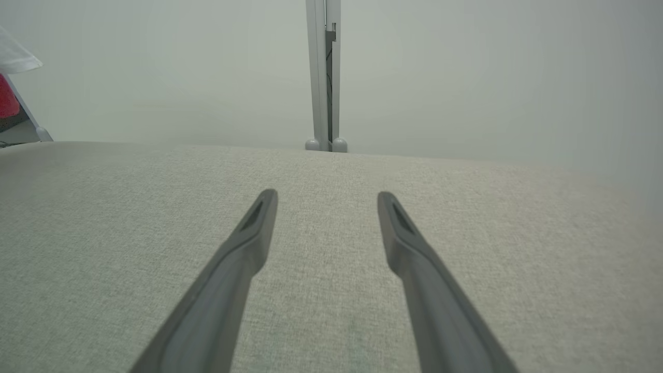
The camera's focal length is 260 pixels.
Depth of the grey post seen at (323, 77) from the viewer?
A) 56.0 centimetres
B) 36.8 centimetres
Answer:
A) 56.0 centimetres
Please compare point (251, 261) and point (357, 118) and say which is nearer to the camera.
A) point (357, 118)
B) point (251, 261)
Answer:
B) point (251, 261)
How far is point (242, 206) beyond point (247, 351) as seen from the camera?
A) 10.2 centimetres
B) 16.4 centimetres
Answer:
A) 10.2 centimetres
What's the distance to point (65, 236) from the camera position?
A) 21.4 centimetres
B) 10.9 centimetres
C) 5.6 centimetres
Answer:
A) 21.4 centimetres
Which is the more faraway one, point (113, 192) or point (339, 82)?
A) point (339, 82)
B) point (113, 192)
Answer:
A) point (339, 82)
How far off is the grey post seen at (323, 77) from point (242, 206)?
A) 41.6 centimetres
B) 25.8 centimetres
Answer:
A) 41.6 centimetres
